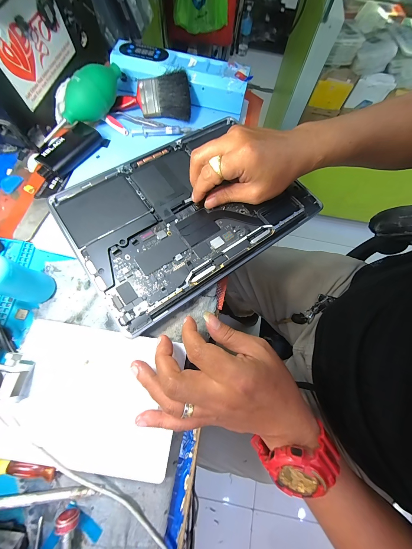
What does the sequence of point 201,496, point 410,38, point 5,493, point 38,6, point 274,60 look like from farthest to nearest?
point 274,60
point 201,496
point 410,38
point 38,6
point 5,493

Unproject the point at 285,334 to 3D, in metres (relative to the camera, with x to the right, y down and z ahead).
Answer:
(0.197, 0.147, 0.534)

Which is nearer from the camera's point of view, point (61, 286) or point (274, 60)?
point (61, 286)

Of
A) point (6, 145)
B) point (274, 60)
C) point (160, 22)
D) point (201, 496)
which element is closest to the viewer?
point (6, 145)

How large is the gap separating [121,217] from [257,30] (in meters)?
2.367

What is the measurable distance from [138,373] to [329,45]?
3.081 feet

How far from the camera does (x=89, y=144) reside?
306mm

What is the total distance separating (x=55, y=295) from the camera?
0.252 meters

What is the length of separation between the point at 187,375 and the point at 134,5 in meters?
0.778

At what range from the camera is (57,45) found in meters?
0.300

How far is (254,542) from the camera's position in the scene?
85.1 centimetres

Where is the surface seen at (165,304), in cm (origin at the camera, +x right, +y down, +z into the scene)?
(-4.3, 3.3, 23.4)

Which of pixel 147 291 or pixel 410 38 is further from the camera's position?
pixel 410 38

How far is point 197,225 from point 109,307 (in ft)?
0.455

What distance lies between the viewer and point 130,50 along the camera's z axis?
1.081ft

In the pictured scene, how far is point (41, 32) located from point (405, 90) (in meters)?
0.936

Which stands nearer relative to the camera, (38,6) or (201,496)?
(38,6)

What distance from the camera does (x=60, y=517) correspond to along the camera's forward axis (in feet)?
0.592

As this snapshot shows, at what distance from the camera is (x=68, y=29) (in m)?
0.306

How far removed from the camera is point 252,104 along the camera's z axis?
1.281 ft

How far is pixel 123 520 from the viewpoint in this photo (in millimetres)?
191

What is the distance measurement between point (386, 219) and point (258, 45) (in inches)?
85.20

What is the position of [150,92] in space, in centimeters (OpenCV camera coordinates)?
(-8.3, -27.1, 32.3)
